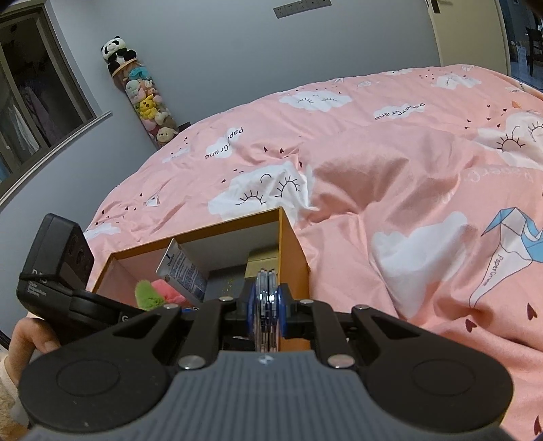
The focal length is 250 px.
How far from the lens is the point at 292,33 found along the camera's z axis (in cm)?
150.9

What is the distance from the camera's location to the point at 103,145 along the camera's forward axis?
1602 mm

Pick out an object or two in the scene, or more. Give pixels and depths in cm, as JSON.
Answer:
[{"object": "pink bedspread", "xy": [407, 169], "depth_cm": 28.8}]

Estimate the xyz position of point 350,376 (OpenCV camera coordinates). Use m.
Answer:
(0.019, 0.035, 0.050)

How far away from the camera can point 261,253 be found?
12.89 inches

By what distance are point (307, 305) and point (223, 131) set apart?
0.83m

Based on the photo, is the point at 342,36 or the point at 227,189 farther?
the point at 342,36

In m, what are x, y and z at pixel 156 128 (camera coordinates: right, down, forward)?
(-0.999, -0.905, 2.027)

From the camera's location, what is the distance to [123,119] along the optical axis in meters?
1.81

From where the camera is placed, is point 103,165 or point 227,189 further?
point 103,165

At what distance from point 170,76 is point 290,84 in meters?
1.04

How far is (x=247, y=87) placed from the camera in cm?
186.0

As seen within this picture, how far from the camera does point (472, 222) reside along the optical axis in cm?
19.4

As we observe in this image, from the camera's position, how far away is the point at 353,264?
0.31 m

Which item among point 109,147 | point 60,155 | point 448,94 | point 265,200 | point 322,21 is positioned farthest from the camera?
point 109,147

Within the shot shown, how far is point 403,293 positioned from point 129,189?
0.94 metres

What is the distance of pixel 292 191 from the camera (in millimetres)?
438

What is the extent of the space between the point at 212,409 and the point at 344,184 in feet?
1.23
